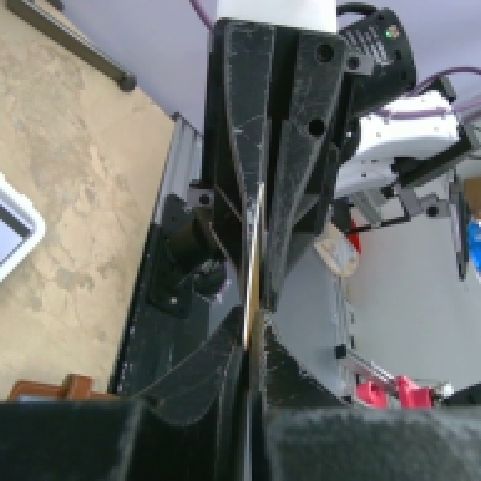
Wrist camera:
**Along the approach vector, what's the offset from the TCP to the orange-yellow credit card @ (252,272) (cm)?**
1.6cm.

